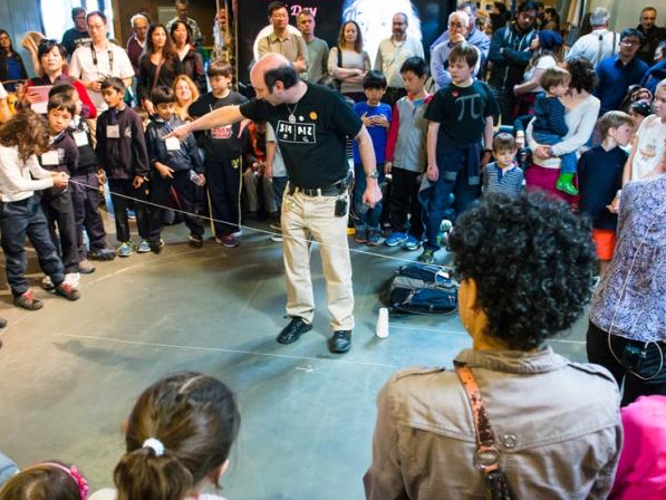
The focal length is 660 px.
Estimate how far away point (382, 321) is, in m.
4.199
